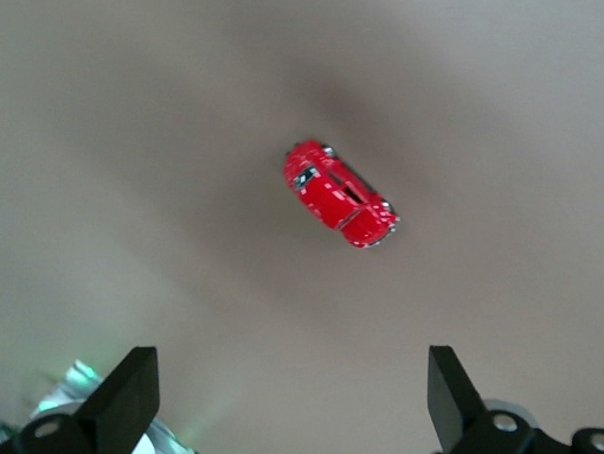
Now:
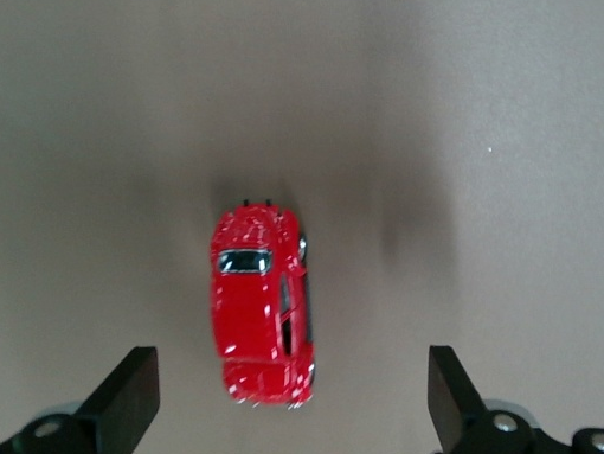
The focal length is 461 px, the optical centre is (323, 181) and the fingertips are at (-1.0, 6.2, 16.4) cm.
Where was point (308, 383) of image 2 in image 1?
[390, 213]
